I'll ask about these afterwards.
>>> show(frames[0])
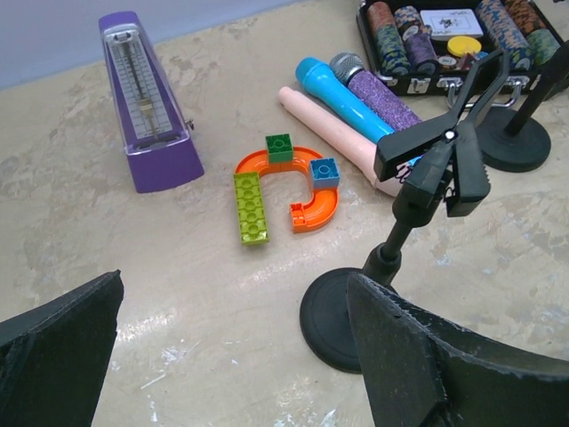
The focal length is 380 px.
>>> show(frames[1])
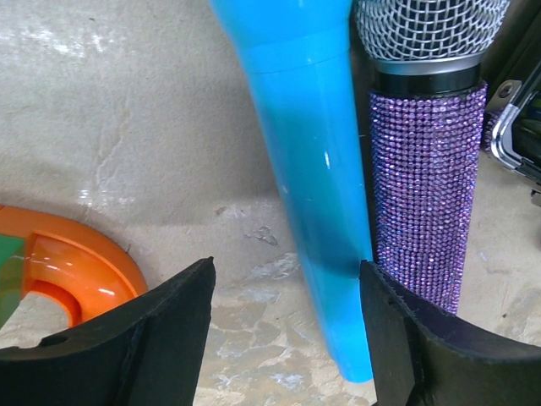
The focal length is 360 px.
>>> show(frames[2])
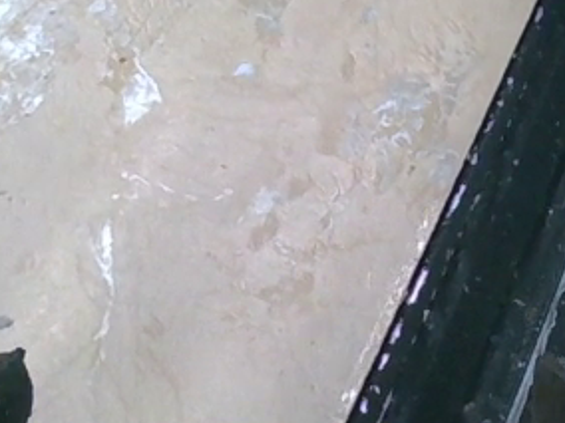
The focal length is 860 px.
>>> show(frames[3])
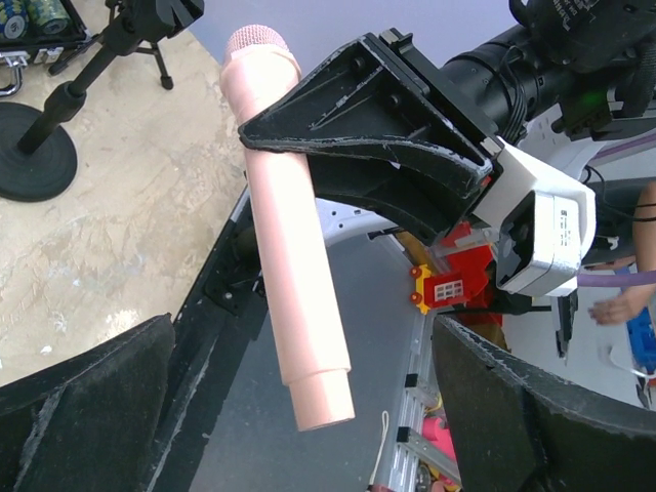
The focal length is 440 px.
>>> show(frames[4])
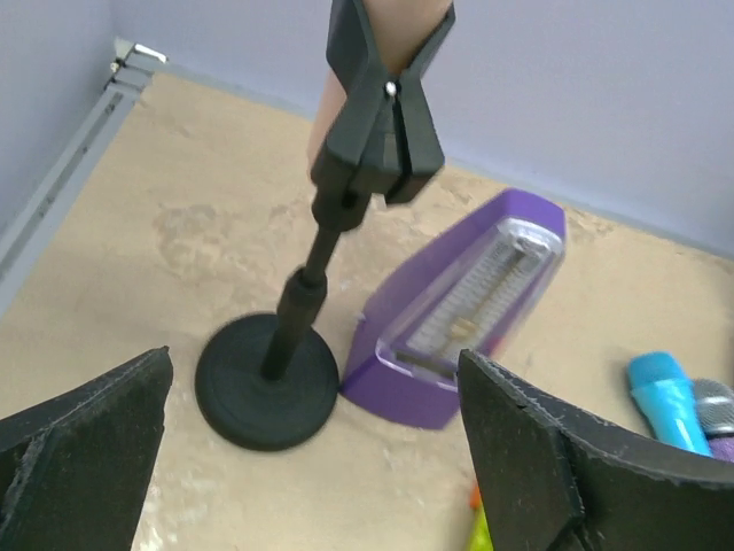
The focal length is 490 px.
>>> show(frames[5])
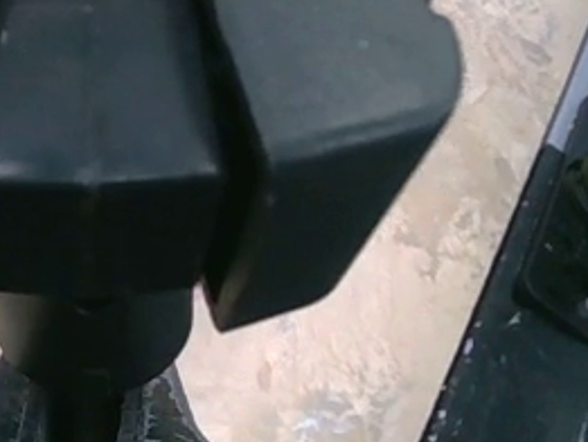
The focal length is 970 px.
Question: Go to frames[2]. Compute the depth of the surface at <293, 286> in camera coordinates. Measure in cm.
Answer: 36.0 cm

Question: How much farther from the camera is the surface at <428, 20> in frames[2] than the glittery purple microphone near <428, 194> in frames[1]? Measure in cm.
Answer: 28.1 cm

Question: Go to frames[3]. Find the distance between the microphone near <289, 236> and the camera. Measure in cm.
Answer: 20.8 cm

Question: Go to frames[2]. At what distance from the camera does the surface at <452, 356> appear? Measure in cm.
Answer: 36.5 cm

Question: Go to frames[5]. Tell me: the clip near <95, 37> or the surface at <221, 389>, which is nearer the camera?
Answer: the clip near <95, 37>

